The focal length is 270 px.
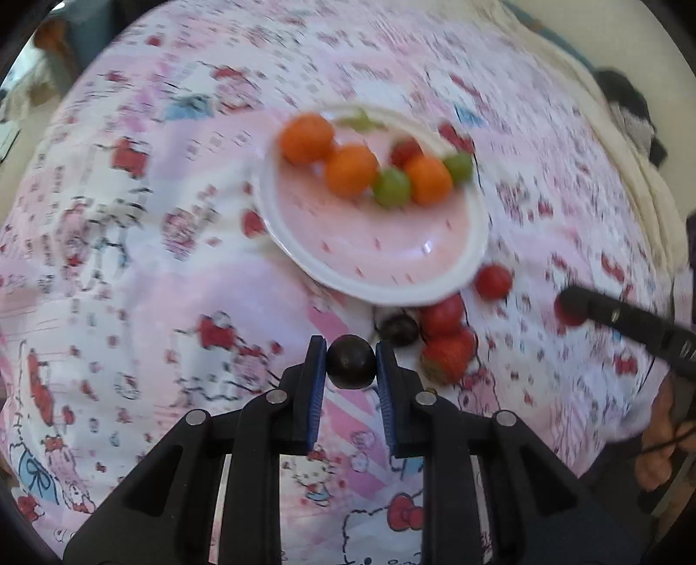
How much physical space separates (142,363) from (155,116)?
0.212 metres

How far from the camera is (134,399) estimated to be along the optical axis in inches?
4.58

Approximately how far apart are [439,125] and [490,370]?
0.820 feet

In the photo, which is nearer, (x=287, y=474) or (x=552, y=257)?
(x=287, y=474)

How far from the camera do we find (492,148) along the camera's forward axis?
0.854 feet

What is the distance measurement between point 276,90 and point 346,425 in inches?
11.63

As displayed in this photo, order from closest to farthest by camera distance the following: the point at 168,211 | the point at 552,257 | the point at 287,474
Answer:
the point at 287,474, the point at 168,211, the point at 552,257

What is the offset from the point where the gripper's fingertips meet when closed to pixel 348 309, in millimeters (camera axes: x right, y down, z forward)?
(-1, -15, 46)

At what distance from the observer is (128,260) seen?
0.146m

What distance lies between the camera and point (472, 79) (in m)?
0.317

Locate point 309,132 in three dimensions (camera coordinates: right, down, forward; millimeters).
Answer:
(-29, -106, 172)

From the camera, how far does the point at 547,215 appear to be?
10.08 inches

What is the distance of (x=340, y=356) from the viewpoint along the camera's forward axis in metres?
0.113

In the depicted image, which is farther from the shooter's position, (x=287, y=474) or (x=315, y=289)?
(x=315, y=289)

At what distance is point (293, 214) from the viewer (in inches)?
7.46

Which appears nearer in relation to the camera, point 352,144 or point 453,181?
point 352,144

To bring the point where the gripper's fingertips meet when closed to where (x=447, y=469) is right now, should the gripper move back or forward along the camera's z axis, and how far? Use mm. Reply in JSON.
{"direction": "back", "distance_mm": 81}

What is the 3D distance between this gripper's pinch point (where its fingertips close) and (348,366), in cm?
1.9

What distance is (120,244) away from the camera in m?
0.147

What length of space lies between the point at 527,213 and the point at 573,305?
0.182m

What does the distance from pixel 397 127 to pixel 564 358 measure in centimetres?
28.8

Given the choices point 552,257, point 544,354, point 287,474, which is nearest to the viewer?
point 287,474

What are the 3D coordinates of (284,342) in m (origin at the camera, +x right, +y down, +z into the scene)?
(-0.040, 0.039, 0.159)

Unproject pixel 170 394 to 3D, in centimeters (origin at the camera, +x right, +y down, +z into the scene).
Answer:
(-10.8, 7.0, 12.5)

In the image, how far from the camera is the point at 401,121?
9.17 inches

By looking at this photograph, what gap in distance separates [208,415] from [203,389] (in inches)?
3.17

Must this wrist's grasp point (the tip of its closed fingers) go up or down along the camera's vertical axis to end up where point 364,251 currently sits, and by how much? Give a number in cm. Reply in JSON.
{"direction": "up", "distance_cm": 5.6}
